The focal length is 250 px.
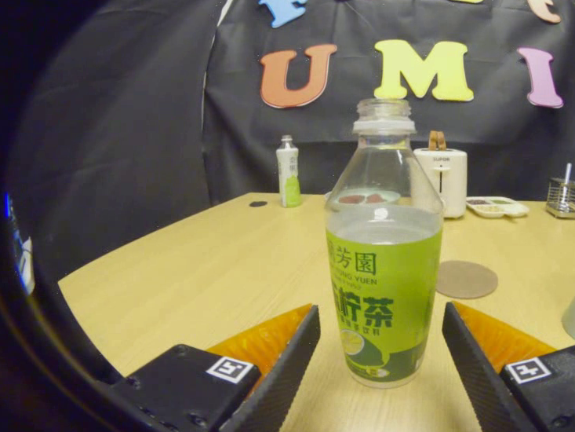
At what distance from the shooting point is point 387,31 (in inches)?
25.00

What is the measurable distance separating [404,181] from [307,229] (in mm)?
407

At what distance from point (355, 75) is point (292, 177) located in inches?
19.12

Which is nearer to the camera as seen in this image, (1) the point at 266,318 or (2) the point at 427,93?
(1) the point at 266,318

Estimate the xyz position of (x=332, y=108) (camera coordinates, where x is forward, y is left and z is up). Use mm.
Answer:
(795, -133, 423)

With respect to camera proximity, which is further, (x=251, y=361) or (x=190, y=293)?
(x=190, y=293)

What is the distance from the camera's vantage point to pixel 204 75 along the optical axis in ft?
3.01

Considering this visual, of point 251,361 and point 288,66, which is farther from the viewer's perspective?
point 288,66

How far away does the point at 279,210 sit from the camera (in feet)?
2.23

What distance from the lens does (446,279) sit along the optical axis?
0.26 m

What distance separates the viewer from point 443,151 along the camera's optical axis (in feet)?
1.43

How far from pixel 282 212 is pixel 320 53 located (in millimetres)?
702

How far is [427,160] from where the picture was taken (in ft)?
1.47

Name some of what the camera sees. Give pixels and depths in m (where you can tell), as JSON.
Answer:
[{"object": "white toaster", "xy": [444, 176], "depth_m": 0.438}, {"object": "wooden table", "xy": [207, 280], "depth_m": 0.343}, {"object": "clear plastic bottle", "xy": [383, 265]}, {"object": "wire holder", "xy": [564, 195]}, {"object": "round brown coaster", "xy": [466, 279], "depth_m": 0.253}]

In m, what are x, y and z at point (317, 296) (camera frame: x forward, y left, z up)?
(0.285, -0.030, -0.108)

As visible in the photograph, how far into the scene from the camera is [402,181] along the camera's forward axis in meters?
0.11

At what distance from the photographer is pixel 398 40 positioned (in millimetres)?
630

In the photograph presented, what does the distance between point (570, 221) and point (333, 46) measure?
1031 mm
